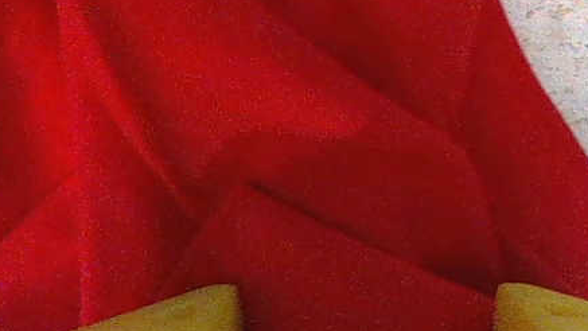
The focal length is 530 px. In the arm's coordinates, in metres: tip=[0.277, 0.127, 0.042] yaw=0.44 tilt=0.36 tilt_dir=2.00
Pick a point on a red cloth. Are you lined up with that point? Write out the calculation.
Red cloth: at (225, 57)
Going straight down, the gripper lands at: (367, 311)
Offset right in the picture ≈ -0.024 m
Offset up in the picture ≈ 0.046 m
Picture right, in the arm's axes = (cos(yaw), sin(yaw)) = (cos(0.44), sin(0.44)) = (0.905, 0.426)
Picture up, in the arm's axes = (-sin(yaw), cos(yaw)) = (-0.426, 0.905)
Move = offset right × picture right + offset up × picture up = -0.024 × (0.905, 0.426) + 0.046 × (-0.426, 0.905) = (-0.041, 0.031) m
Goal = tip + move = (0.277, 0.127) + (-0.041, 0.031) = (0.236, 0.158) m
Length of the move = √((-0.041)² + 0.031²) = 0.051 m
Lined up (within 0.02 m)? 0.051 ≥ 0.02, so no
